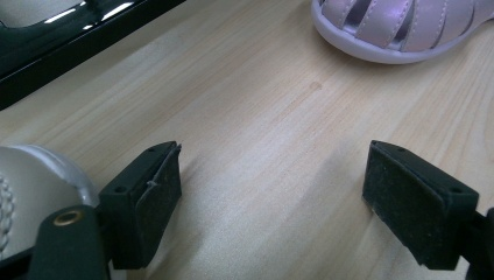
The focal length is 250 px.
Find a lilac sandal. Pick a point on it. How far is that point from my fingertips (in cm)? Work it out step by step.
Where the fingertips would meet: pixel (268, 157), depth ≈ 11.4 cm
Lilac sandal: pixel (388, 32), depth ≈ 11.0 cm
Ahead = object depth − fingertip depth = 11.0 − 11.4 = -0.4 cm
Right of the fingertips ≈ 5.2 cm
Down from the fingertips ≈ -5.5 cm
Straight-line distance = √(ahead² + right² + down²) = √((-0.4)² + 5.2² + (-5.5)²) = 7.6 cm
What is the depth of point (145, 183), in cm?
6.7
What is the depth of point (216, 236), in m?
0.094
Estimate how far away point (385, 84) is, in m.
0.130
